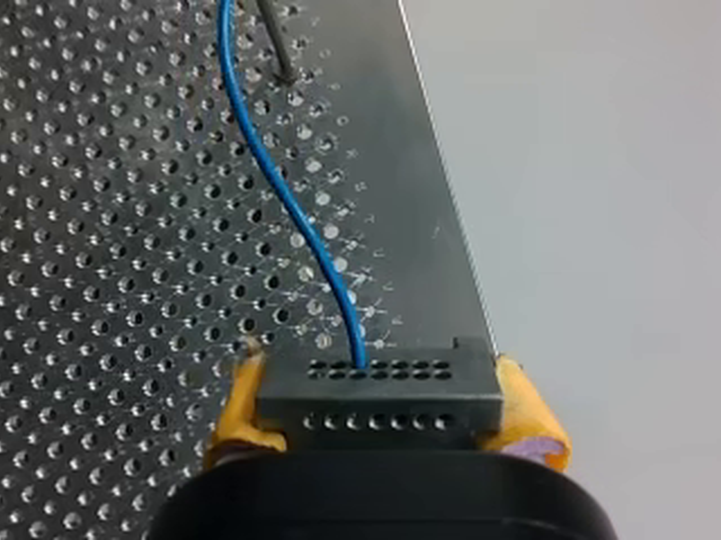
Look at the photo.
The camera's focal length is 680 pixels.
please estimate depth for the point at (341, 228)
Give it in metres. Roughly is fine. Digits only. 0.39
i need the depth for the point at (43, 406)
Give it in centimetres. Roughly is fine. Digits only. 38
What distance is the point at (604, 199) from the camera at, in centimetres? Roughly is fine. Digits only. 38
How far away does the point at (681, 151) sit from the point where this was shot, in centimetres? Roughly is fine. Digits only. 38
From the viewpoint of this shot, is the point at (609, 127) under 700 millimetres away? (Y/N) Y
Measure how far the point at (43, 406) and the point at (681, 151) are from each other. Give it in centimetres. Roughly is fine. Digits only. 39
